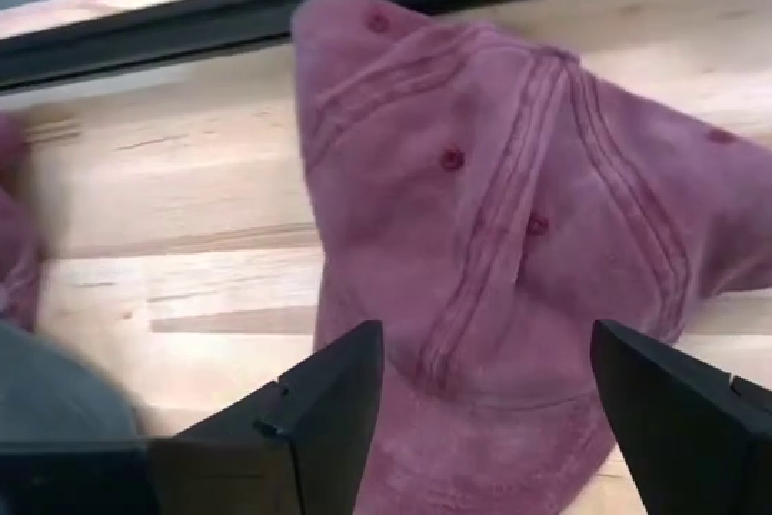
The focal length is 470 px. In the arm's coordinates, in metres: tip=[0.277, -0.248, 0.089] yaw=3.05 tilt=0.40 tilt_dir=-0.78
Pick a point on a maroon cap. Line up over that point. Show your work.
Maroon cap: pixel (542, 215)
Where the gripper would land: (530, 297)
Error right in the image ≈ 0.004 m
Error up in the image ≈ 0.027 m
Image right, in the arm's axes = (cos(yaw), sin(yaw)) = (cos(3.05), sin(3.05)) = (-0.996, 0.091)
Image up, in the arm's axes = (-sin(yaw), cos(yaw)) = (-0.091, -0.996)
Move = error right × image right + error up × image up = 0.004 × (-0.996, 0.091) + 0.027 × (-0.091, -0.996) = (-0.006, -0.027) m
Target = tip + move = (0.277, -0.248) + (-0.006, -0.027) = (0.271, -0.275) m
Length of the move = √((-0.006)² + (-0.027)²) = 0.028 m
Lined up before moving (within 0.02 m)? 0.028 ≥ 0.02, so no
